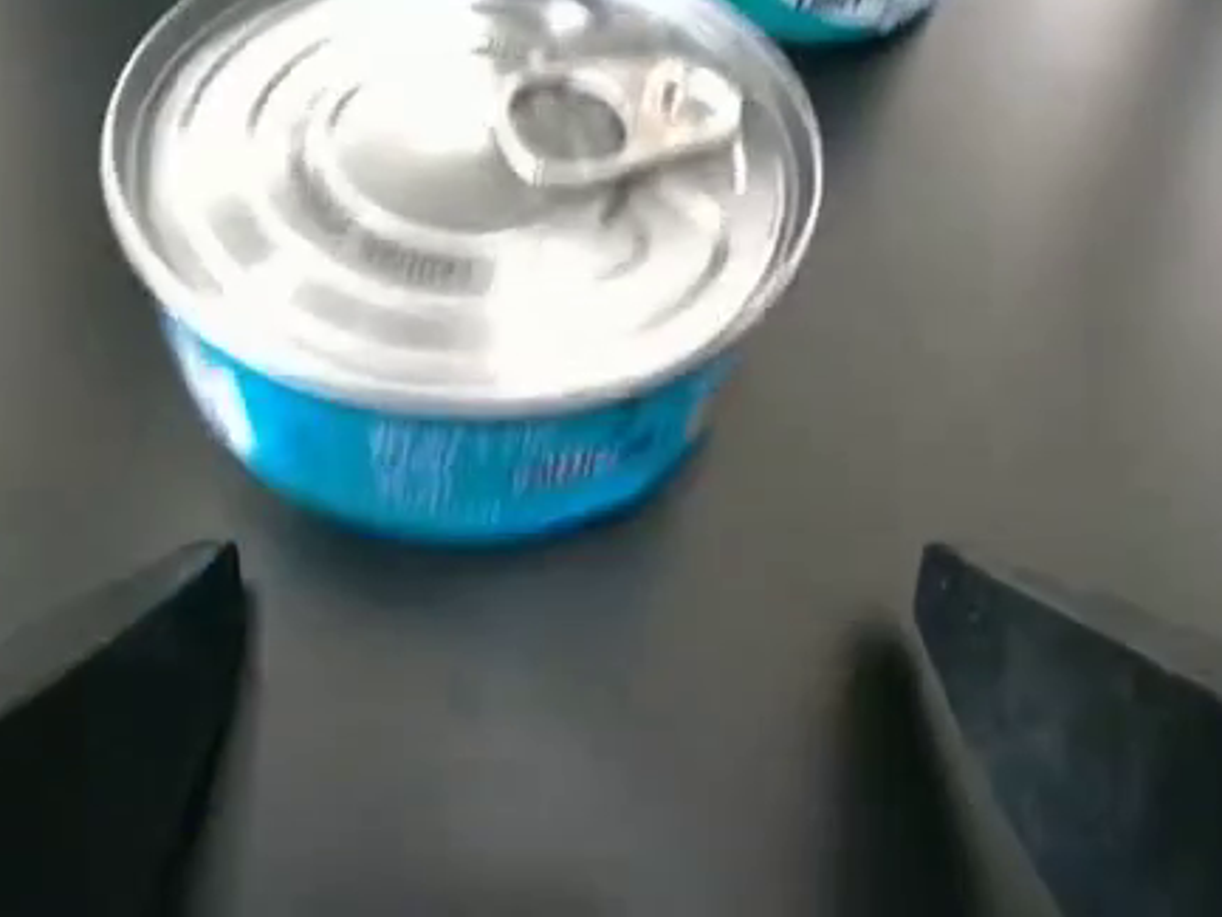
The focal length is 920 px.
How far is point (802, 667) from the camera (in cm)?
10.8
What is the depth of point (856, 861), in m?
0.097
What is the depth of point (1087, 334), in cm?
14.0
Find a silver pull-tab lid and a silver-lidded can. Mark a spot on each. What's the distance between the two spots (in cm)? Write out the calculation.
Silver pull-tab lid: pixel (667, 102), depth ≈ 10.9 cm
Silver-lidded can: pixel (458, 167), depth ≈ 10.2 cm
Difference in the image plane ≈ 2.6 cm
Depth difference = 10.9 - 10.2 = 0.7 cm
Distance = √(difference in the image plane² + depth difference²) = √(2.6² + 0.7²) = 2.7 cm
